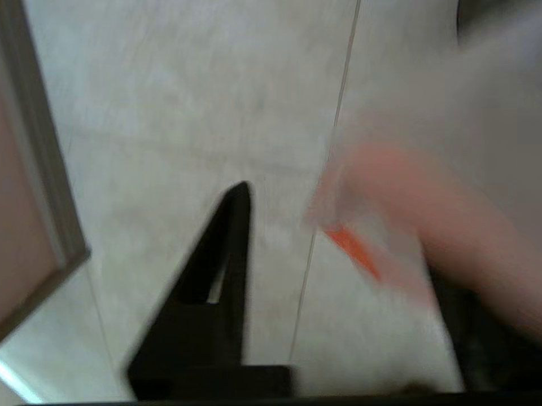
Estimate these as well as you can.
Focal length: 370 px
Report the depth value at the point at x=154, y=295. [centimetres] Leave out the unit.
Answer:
54.3
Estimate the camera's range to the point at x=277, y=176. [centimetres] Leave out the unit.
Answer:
39.2
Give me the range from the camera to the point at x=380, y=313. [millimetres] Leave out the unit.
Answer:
458
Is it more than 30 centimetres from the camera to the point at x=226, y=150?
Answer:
yes
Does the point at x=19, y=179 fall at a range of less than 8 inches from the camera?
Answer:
no
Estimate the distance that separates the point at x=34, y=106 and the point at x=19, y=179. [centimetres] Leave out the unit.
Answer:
8.1
